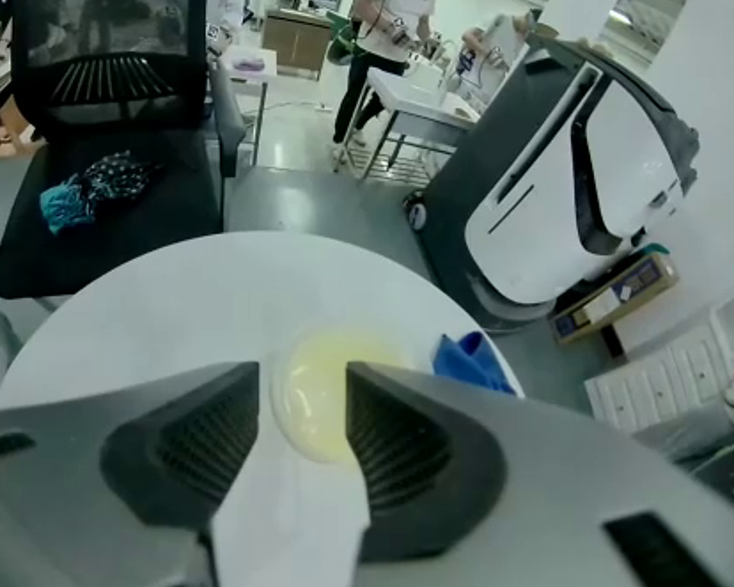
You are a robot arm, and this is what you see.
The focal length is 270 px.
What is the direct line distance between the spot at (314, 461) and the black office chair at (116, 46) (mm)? The distance from the spot at (314, 461) to the black office chair at (116, 46) is 788 mm.
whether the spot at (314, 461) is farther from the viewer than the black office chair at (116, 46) no
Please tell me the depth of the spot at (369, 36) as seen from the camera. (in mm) Relative to the camera, the spot at (369, 36) sits at a depth of 1125 mm.
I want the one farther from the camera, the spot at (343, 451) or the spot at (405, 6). Of the two, the spot at (343, 451) and the spot at (405, 6), the farther is the spot at (405, 6).
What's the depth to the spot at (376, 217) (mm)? The camera is separated from the spot at (376, 217) by 1348 mm.
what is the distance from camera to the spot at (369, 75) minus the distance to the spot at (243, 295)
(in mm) Taking the spot at (243, 295) as the reference, the spot at (369, 75) is farther away by 944 mm.
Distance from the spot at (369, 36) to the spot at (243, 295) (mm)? The 3D distance between the spot at (243, 295) and the spot at (369, 36) comes to 1743 mm.
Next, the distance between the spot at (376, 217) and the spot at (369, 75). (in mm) A string stretched from the spot at (376, 217) to the spot at (369, 75) would measure 801 mm.
